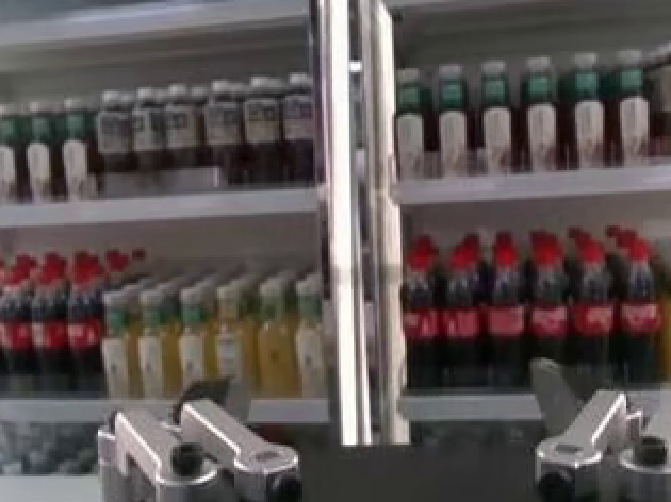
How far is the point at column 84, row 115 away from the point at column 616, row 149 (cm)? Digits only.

94.7

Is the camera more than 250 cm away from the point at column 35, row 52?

no

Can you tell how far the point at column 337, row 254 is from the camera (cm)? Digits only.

106.1

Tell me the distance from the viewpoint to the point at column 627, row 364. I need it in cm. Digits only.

110.2

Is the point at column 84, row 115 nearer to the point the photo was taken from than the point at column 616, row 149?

no

